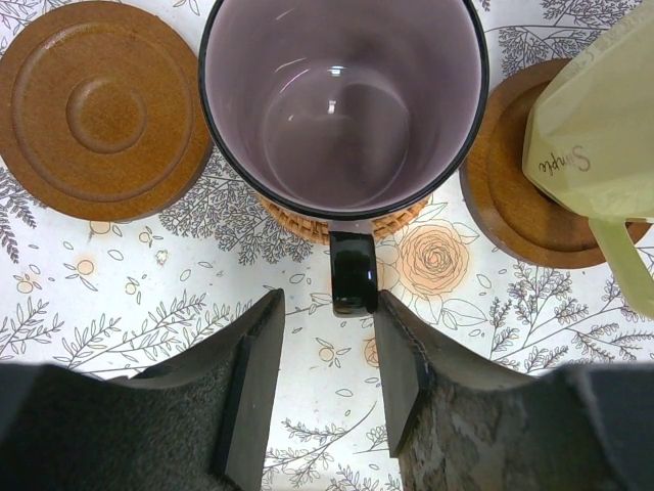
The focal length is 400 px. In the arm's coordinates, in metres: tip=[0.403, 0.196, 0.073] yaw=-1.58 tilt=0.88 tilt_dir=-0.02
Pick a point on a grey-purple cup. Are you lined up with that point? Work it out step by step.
Grey-purple cup: pixel (343, 104)
Going straight down, the gripper lands at: (328, 300)
Gap right in the image ≈ 0.008 m
Gap up in the image ≈ 0.088 m
Image right, in the arm's axes = (cos(yaw), sin(yaw)) = (cos(-1.58), sin(-1.58)) = (-0.009, -1.000)
Image up, in the arm's axes = (-sin(yaw), cos(yaw)) = (1.000, -0.009)
Move = gap right × image right + gap up × image up = 0.008 × (-0.009, -1.000) + 0.088 × (1.000, -0.009) = (0.088, -0.009) m
Target = tip + move = (0.403, 0.196) + (0.088, -0.009) = (0.491, 0.187) m
Distance to move = √(0.088² + (-0.009)²) = 0.088 m
Lined up (within 0.02 m)? 0.088 ≥ 0.02, so no
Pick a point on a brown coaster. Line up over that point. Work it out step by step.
Brown coaster: pixel (525, 224)
Going straight down, the gripper lands at: (328, 300)
Gap right in the image ≈ 0.104 m
Gap up in the image ≈ 0.032 m
Image right, in the arm's axes = (cos(yaw), sin(yaw)) = (cos(-1.58), sin(-1.58)) = (-0.009, -1.000)
Image up, in the arm's axes = (-sin(yaw), cos(yaw)) = (1.000, -0.009)
Move = gap right × image right + gap up × image up = 0.104 × (-0.009, -1.000) + 0.032 × (1.000, -0.009) = (0.031, -0.104) m
Target = tip + move = (0.403, 0.196) + (0.031, -0.104) = (0.434, 0.092) m
Distance to move = √(0.031² + (-0.104)²) = 0.109 m
Lined up before moving (within 0.02 m)? 0.109 ≥ 0.02, so no
